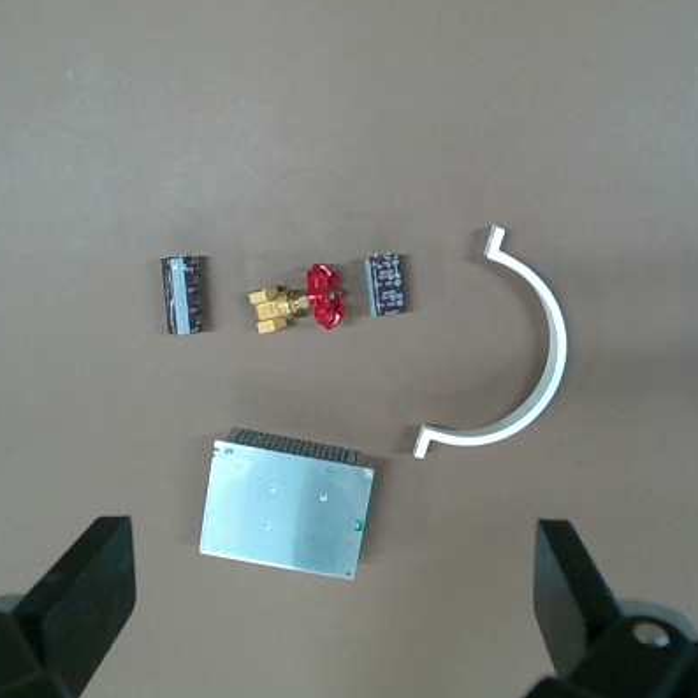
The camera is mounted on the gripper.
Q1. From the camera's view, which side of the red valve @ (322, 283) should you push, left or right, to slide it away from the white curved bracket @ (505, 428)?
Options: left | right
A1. right

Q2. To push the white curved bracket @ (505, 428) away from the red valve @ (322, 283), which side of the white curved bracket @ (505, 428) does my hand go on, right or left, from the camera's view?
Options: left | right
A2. left

